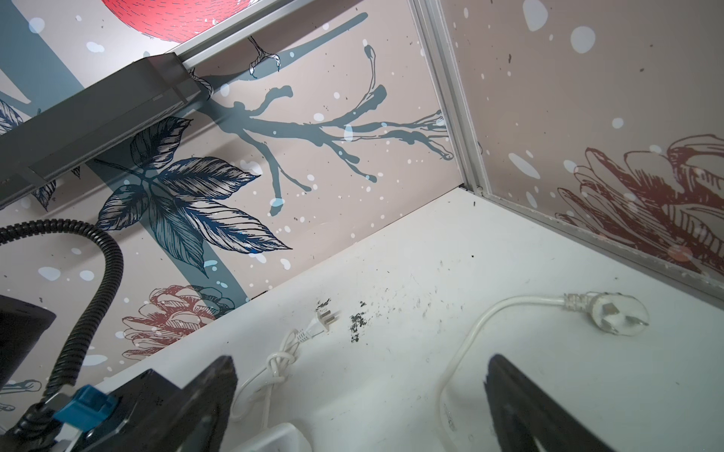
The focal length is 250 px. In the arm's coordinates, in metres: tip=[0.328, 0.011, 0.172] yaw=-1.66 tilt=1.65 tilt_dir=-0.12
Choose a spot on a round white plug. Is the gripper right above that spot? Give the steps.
Round white plug: at (618, 315)
Spot straight below the gripper: below the image
Gap right in the image ~ 0.164 m
Gap up in the image ~ 0.091 m
Image right, in the arm's axes = (cos(yaw), sin(yaw)) = (cos(-1.66), sin(-1.66)) = (-0.089, -0.996)
Image up, in the arm's axes = (-sin(yaw), cos(yaw)) = (0.996, -0.089)
Move = gap right * image right + gap up * image up = 0.164 * (-0.089, -0.996) + 0.091 * (0.996, -0.089) = (0.076, -0.171) m
Target = tip + move = (0.328, 0.011) + (0.076, -0.171) = (0.404, -0.160) m
Distance to move = sqrt(0.076**2 + (-0.171)**2) = 0.187 m
Lined up (within 0.02 m)? 0.187 >= 0.02, so no
